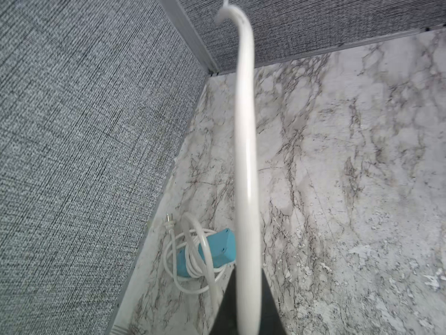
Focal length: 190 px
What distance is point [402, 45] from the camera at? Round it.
That's 38 cm.
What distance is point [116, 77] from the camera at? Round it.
That's 51 cm.
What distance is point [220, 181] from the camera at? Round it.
That's 48 cm.
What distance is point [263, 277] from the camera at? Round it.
That's 7 cm.
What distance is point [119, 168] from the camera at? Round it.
That's 52 cm.
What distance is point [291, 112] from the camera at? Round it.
That's 46 cm.
